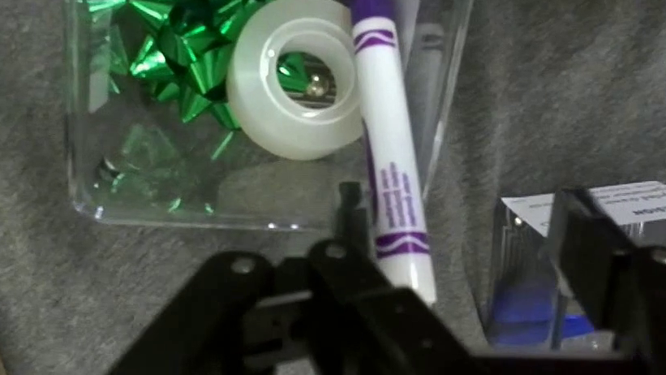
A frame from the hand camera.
Input: What is the Euclidean distance between the point at 551,23 and the marker at 388,121?
a) 0.115 m
b) 0.636 m
c) 0.204 m
d) 0.360 m
Output: a
Input: What's the as-the-crow-flies distance from the point at 156,161 to the point at 247,357?
a) 0.102 m
b) 0.147 m
c) 0.071 m
d) 0.049 m
Output: b
Input: distance camera the marker at 388,121
a) 0.017 m
b) 0.172 m
c) 0.037 m
d) 0.080 m
Output: b
